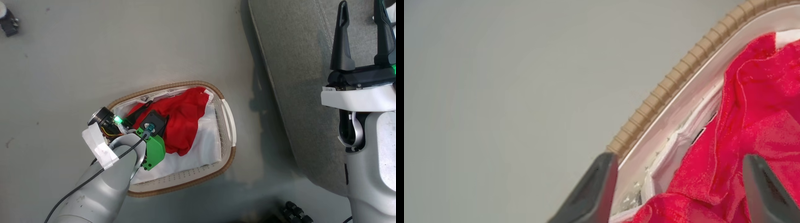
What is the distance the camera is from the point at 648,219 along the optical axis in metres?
0.191

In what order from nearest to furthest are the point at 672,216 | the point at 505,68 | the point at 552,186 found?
the point at 672,216 → the point at 552,186 → the point at 505,68

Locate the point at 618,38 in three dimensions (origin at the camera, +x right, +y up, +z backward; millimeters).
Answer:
(23, 87, -403)

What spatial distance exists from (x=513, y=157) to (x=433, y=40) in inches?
8.08

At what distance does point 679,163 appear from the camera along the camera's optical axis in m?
0.224

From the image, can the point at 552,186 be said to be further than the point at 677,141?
Yes

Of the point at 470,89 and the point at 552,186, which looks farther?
the point at 470,89

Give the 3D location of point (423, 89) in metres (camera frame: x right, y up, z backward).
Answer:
(-0.222, 0.025, -0.454)

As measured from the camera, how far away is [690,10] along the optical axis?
0.390 m

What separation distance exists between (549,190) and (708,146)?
21.3 centimetres

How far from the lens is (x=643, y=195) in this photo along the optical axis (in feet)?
0.699

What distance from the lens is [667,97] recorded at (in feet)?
0.701

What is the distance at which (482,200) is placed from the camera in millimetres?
379

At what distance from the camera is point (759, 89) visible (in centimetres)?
20.5

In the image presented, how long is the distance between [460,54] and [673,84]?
1.103 feet

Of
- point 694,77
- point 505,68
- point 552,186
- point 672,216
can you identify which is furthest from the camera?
point 505,68

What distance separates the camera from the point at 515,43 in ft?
1.442

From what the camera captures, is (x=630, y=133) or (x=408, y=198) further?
(x=408, y=198)

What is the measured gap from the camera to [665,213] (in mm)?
188

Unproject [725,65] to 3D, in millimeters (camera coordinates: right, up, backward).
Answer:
(89, 35, -223)

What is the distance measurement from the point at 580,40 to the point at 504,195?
0.205 metres

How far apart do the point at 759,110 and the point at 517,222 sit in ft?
0.931

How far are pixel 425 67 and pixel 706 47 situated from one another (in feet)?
1.277
